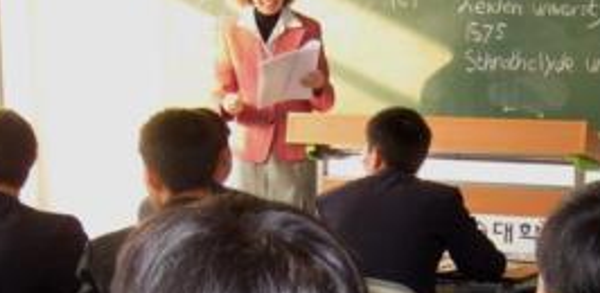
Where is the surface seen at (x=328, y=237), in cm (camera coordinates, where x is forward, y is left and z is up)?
(99, -2, -8)

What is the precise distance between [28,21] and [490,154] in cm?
339

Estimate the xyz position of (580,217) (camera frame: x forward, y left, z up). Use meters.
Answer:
(1.58, -0.40, -0.10)

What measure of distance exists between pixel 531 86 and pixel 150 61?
7.08ft

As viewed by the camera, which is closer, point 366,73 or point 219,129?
point 219,129

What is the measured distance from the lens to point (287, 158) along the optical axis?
4.47m

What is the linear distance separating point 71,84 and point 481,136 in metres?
3.20

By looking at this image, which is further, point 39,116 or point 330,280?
point 39,116

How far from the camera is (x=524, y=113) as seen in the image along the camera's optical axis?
5.17m

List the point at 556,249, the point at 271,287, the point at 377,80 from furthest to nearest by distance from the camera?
1. the point at 377,80
2. the point at 556,249
3. the point at 271,287

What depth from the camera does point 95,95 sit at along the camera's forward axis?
6.40m

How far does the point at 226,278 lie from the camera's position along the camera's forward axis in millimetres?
932

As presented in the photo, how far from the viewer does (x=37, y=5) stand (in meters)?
6.50

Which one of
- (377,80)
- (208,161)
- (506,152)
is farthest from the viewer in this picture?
(377,80)

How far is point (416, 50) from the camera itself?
535 centimetres

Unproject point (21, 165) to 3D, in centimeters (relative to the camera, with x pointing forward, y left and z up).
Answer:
(311, 75, -5)

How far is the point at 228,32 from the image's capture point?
15.1ft

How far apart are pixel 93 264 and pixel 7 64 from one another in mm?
4082

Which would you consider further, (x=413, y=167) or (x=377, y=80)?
(x=377, y=80)

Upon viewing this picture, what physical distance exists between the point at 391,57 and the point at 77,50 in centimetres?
196

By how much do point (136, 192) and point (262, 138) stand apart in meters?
2.08

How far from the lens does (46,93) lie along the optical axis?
6523 mm

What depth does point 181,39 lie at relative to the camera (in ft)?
19.8
